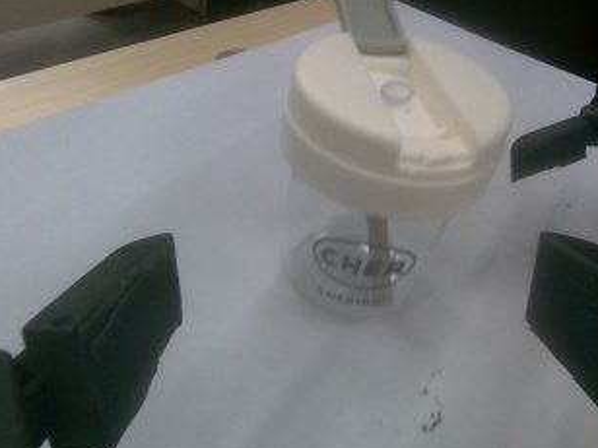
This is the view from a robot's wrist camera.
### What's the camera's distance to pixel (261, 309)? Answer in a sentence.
Pixel (261, 309) appears at a camera distance of 21.2 centimeters.

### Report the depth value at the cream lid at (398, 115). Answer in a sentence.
In camera coordinates, the cream lid at (398, 115) has a depth of 13.2 centimeters.

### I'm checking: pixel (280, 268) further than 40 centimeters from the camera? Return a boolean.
False

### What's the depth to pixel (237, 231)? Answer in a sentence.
The distance between the lens and pixel (237, 231) is 24.5 centimeters.

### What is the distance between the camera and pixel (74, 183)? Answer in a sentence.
The distance from the camera to pixel (74, 183) is 25.8 centimeters.

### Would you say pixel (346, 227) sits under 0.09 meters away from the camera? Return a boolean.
False

